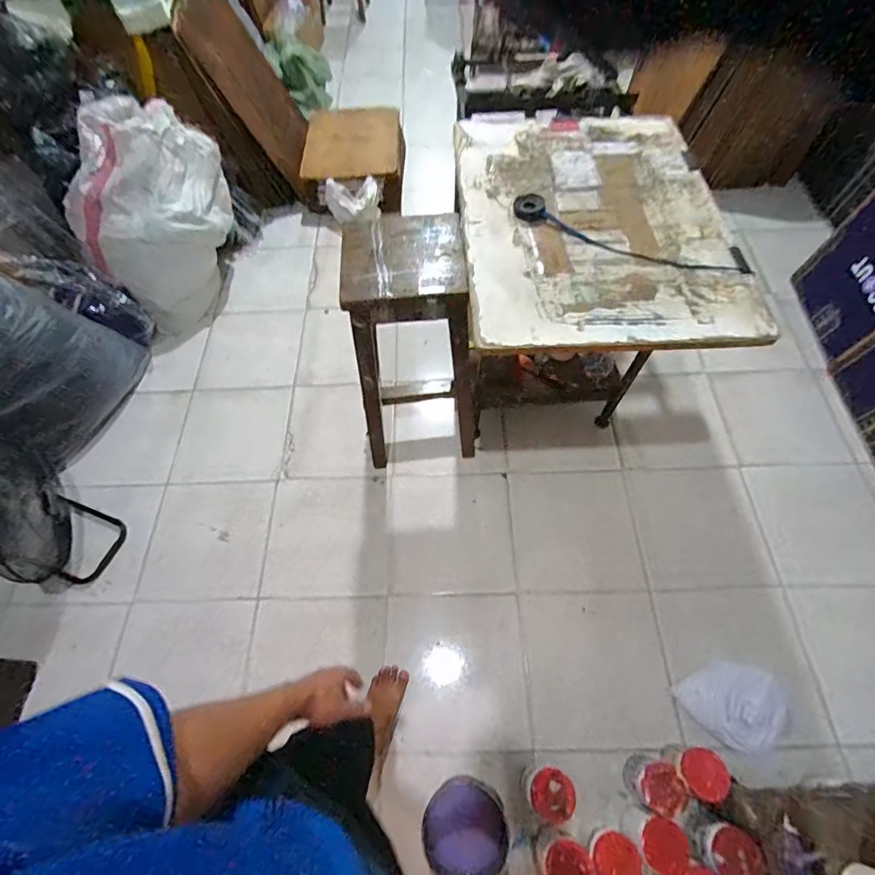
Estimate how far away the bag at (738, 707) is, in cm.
123.2
